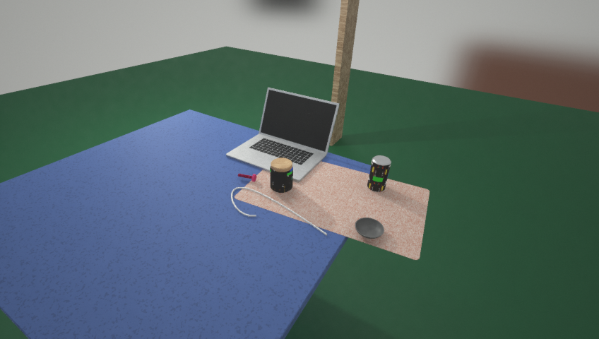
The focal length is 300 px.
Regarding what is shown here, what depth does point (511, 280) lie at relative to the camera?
165.8 cm

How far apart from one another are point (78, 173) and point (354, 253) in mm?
1399

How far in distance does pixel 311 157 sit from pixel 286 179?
0.858 ft

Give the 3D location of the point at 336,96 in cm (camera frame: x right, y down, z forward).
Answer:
(32.2, -63.5, 263.6)

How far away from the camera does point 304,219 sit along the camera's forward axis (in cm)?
96.6

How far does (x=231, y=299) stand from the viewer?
2.381 feet

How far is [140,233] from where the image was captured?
89.4 centimetres

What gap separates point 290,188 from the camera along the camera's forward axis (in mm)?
1093

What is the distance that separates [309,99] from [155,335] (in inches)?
39.61

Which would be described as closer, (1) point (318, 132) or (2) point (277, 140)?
(1) point (318, 132)

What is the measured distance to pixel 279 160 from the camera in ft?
3.521

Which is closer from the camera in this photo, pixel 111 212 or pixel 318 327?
pixel 111 212

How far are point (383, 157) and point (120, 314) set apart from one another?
2.912 ft

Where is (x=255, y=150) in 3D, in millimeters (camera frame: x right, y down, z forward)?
(-191, -81, 1313)

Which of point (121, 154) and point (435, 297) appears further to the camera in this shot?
point (435, 297)

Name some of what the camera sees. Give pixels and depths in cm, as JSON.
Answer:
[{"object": "bowl", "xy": [369, 227], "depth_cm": 94.7}, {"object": "laptop", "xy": [290, 133], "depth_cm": 137.8}, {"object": "can", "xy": [378, 173], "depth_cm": 106.7}]

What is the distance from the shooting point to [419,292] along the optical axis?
1574mm

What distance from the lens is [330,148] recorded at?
285.4 centimetres
